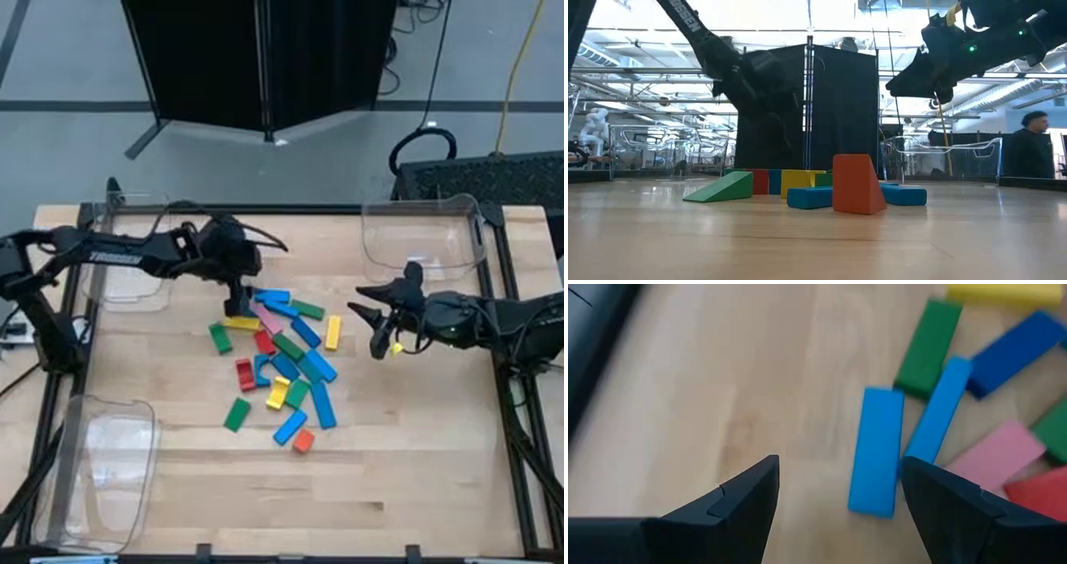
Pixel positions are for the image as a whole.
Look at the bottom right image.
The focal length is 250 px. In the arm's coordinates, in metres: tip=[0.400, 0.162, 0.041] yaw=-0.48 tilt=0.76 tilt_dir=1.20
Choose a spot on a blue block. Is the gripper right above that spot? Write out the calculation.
Blue block: pixel (875, 452)
Spot straight below the gripper: (844, 488)
Error right in the image ≈ 0.018 m
Error up in the image ≈ 0.017 m
Image right, in the arm's axes = (cos(yaw), sin(yaw)) = (cos(-0.48), sin(-0.48)) = (0.887, -0.462)
Image up, in the arm's axes = (-sin(yaw), cos(yaw)) = (0.462, 0.887)
Move = error right × image right + error up × image up = 0.018 × (0.887, -0.462) + 0.017 × (0.462, 0.887) = (0.024, 0.007) m
Target = tip + move = (0.400, 0.162) + (0.024, 0.007) = (0.424, 0.169) m
Distance to move = √(0.024² + 0.007²) = 0.025 m
Lined up (within 0.02 m)? 0.025 ≥ 0.02, so no
